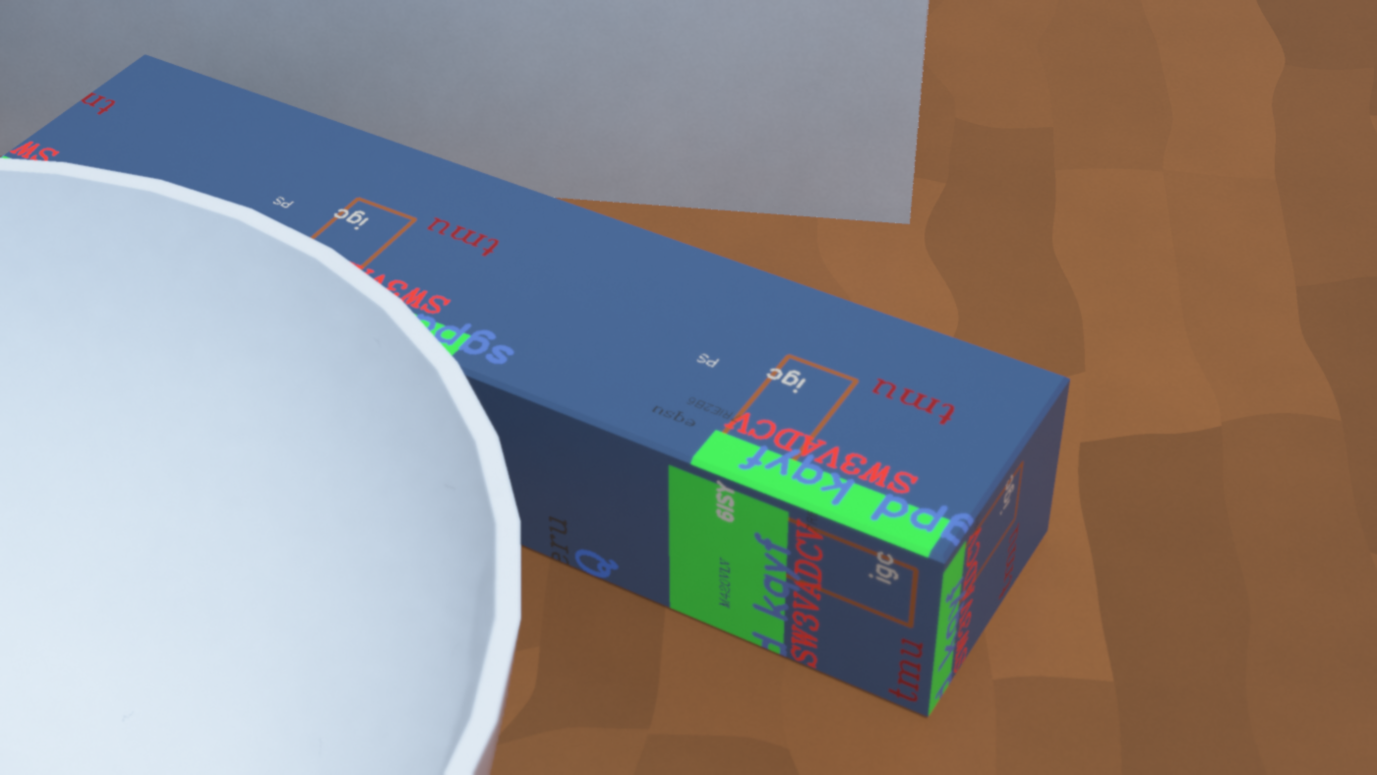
Seen from the camera, of the spot at column 866, row 92 and the spot at column 50, row 180 the further one is the spot at column 866, row 92.
Seen from the camera, of the spot at column 20, row 320 and the spot at column 744, row 253 the further one is the spot at column 744, row 253.
Seen from the camera, of the spot at column 268, row 35 and the box @ column 656, row 387 the further one is the spot at column 268, row 35.
Taking depth into account, the spot at column 20, row 320 and the box @ column 656, row 387 are 10.2 cm apart.
The distance from the camera to the spot at column 22, row 14 is 44.7 cm.
